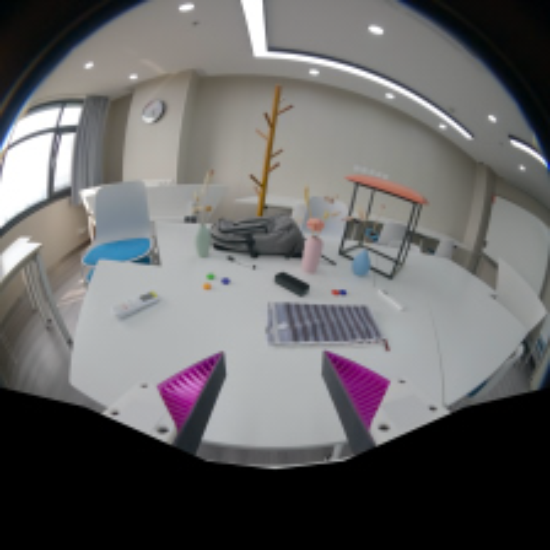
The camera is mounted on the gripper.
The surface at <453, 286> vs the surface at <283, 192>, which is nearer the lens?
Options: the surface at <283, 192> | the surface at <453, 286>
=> the surface at <453, 286>
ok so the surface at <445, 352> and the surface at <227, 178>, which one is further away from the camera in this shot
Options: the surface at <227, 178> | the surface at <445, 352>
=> the surface at <227, 178>
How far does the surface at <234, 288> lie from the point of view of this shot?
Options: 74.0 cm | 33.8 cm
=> 74.0 cm
